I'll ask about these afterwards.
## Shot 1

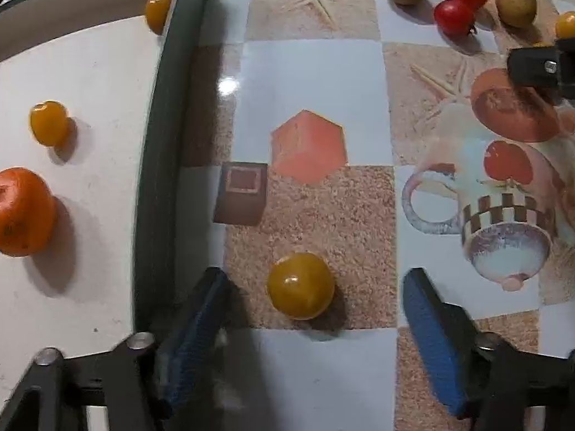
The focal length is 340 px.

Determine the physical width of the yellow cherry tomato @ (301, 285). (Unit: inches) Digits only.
0.9
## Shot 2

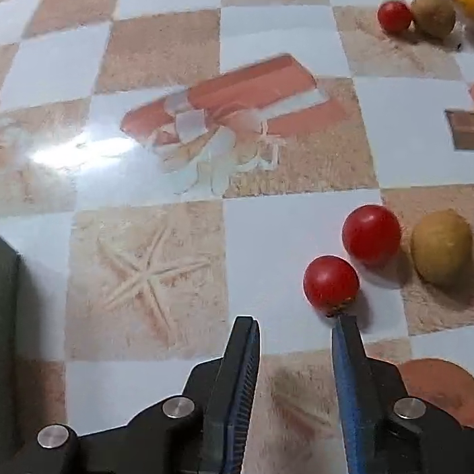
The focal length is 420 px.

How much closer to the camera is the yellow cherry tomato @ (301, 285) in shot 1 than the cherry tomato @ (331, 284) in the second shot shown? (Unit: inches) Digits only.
1.4
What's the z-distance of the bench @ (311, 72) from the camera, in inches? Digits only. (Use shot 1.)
5.8
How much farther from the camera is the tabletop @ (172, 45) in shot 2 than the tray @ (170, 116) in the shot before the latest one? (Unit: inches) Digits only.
3.1
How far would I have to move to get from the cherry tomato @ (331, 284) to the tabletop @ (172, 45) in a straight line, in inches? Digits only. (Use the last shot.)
6.1
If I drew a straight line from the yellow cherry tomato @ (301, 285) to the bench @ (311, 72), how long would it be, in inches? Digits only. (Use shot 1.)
3.6
